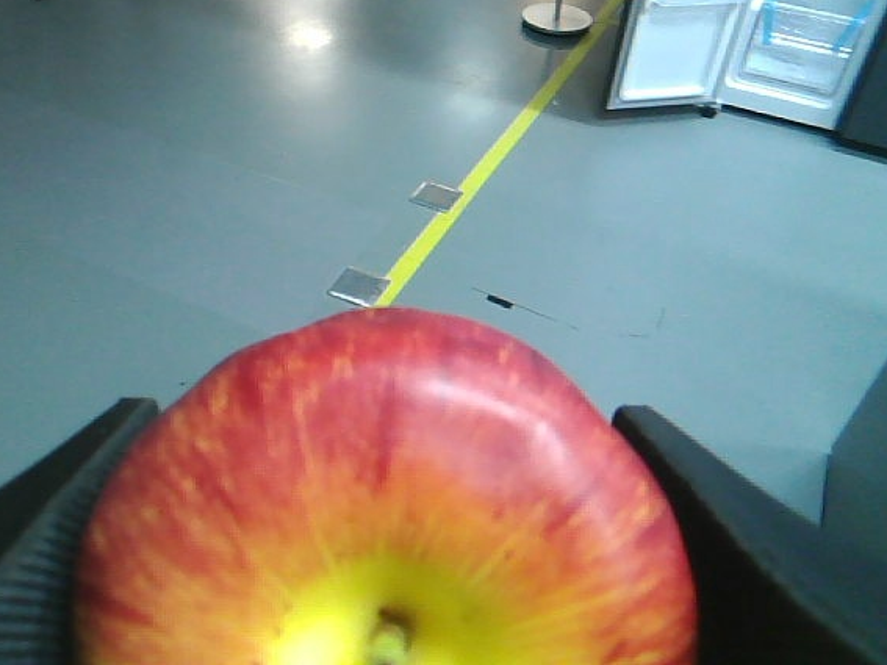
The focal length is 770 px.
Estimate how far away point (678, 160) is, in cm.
235.5
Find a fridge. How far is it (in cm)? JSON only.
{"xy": [754, 11], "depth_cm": 235.6}
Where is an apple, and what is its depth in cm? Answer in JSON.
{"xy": [385, 485], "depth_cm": 8.6}
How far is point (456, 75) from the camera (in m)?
2.764
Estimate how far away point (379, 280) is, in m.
1.880
